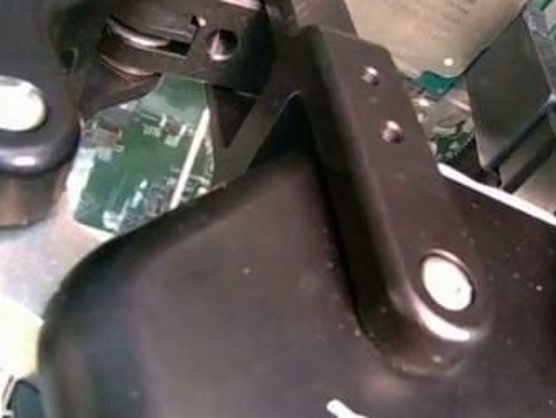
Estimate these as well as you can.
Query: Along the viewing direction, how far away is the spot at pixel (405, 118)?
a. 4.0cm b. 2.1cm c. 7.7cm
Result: c
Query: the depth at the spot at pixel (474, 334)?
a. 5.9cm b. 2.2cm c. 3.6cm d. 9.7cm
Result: a
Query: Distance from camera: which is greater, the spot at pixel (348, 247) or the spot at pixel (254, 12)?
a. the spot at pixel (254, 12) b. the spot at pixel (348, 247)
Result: a
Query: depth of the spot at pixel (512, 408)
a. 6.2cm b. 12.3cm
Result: a
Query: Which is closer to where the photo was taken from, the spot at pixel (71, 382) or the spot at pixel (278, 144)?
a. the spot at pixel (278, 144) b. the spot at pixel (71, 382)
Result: b
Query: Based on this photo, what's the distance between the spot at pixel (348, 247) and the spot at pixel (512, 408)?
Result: 2.2cm
